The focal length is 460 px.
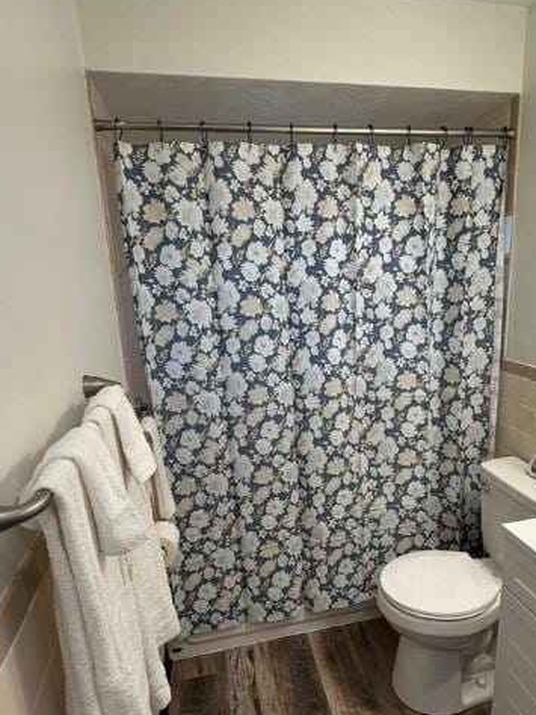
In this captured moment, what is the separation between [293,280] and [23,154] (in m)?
0.99

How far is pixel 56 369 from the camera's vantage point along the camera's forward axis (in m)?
0.94

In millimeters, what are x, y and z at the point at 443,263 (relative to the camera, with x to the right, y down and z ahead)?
(706, -362, 1801)

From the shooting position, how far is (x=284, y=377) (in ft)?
5.73

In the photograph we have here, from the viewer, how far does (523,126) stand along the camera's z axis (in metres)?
1.70

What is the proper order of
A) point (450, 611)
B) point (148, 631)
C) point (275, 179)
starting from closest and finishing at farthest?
point (148, 631)
point (450, 611)
point (275, 179)

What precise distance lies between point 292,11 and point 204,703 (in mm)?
2409

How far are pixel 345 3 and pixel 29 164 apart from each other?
47.9 inches

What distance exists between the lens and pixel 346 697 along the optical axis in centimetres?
160

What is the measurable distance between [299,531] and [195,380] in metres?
0.78

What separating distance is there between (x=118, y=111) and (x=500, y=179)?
146 centimetres

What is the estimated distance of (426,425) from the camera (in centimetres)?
185

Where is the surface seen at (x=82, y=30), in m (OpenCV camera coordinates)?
(-0.53, -0.94, 1.46)

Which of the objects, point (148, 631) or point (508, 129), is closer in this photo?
point (148, 631)

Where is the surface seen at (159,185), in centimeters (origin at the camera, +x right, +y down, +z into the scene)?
(-35, -57, 162)

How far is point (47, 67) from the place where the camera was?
1.10m

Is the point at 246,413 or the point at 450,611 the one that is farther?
the point at 246,413

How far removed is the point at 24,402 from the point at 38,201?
0.41 metres

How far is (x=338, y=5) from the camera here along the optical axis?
60.9 inches

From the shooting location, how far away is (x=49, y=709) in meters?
0.68

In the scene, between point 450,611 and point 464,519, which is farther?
point 464,519

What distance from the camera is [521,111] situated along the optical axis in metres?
1.70

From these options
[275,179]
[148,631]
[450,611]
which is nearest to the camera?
[148,631]
